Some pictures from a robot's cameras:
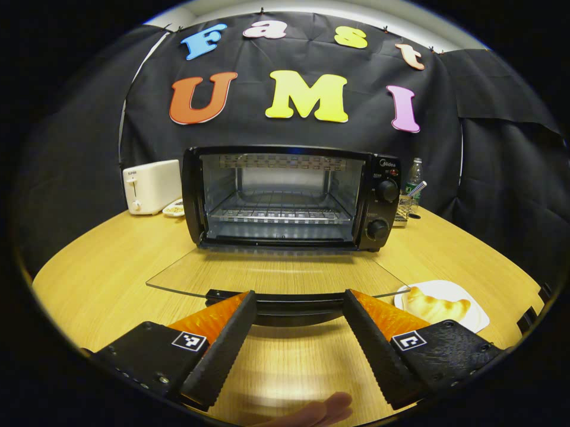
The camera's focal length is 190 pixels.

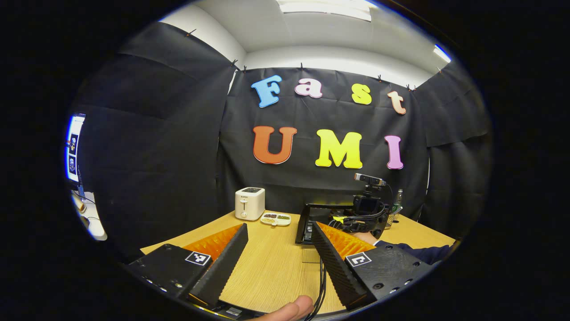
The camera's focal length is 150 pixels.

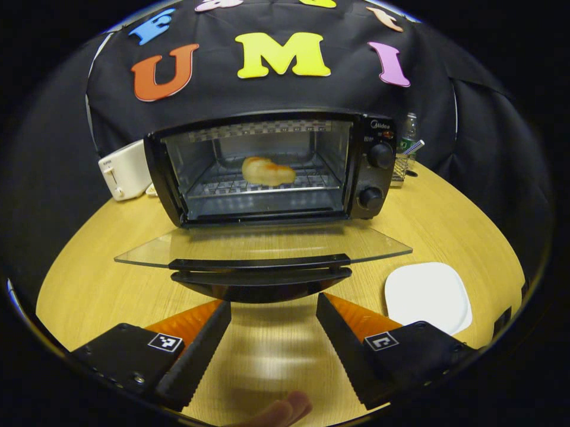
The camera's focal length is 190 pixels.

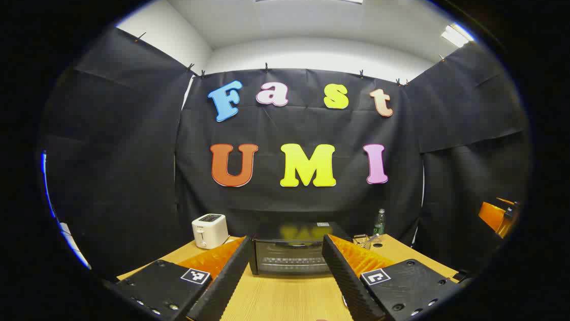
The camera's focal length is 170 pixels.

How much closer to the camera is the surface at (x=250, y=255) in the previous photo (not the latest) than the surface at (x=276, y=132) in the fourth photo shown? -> 73.4 cm
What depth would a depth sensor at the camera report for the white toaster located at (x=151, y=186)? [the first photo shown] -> about 41.6 cm
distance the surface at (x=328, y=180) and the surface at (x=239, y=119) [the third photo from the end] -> about 78.5 cm
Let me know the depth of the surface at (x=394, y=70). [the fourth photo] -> about 125.6 cm
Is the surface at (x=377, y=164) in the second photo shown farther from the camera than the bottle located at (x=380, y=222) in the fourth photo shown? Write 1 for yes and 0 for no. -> 1
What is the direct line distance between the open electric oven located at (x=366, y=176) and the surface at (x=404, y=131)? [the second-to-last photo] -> about 38.7 cm
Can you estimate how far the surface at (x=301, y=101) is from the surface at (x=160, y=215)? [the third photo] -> about 56.8 cm
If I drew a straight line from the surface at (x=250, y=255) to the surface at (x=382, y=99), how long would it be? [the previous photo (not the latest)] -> about 73.2 cm
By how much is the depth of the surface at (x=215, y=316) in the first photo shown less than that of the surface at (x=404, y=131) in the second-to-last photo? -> 32.5 cm
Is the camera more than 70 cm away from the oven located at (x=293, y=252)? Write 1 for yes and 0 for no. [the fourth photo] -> 0
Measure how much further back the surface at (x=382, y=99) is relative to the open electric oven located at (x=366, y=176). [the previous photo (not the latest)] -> about 28.7 cm
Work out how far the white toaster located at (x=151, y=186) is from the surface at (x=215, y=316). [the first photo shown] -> about 47.5 cm
